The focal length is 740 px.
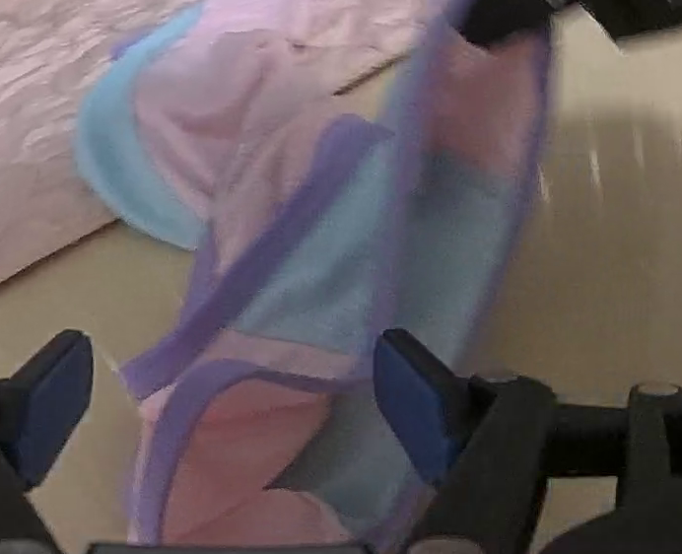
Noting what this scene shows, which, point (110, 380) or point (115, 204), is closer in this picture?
point (110, 380)

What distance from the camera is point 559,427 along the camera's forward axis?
90mm

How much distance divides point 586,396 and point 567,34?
0.697ft

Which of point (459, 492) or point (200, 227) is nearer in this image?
point (459, 492)

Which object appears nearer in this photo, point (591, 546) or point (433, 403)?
point (591, 546)

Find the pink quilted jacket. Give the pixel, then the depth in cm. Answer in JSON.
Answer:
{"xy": [41, 105], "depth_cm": 44.5}

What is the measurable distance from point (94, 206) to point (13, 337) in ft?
0.252

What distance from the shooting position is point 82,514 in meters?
0.210

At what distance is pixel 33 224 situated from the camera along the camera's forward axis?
32.9 cm

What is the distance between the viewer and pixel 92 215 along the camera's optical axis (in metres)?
0.323

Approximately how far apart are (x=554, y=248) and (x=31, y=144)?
12.03 inches

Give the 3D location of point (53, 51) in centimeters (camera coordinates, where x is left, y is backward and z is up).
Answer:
(21.9, -51.9, 17.0)

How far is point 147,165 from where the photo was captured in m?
0.301

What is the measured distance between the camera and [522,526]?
0.229ft

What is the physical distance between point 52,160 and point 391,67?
18.6 cm

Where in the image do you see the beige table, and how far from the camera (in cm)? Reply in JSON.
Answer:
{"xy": [681, 282], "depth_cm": 21.4}

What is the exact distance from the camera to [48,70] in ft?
1.635

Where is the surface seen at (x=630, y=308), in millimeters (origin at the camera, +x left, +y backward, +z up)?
(-88, -214, -12)

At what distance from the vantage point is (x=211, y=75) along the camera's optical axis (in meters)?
0.315
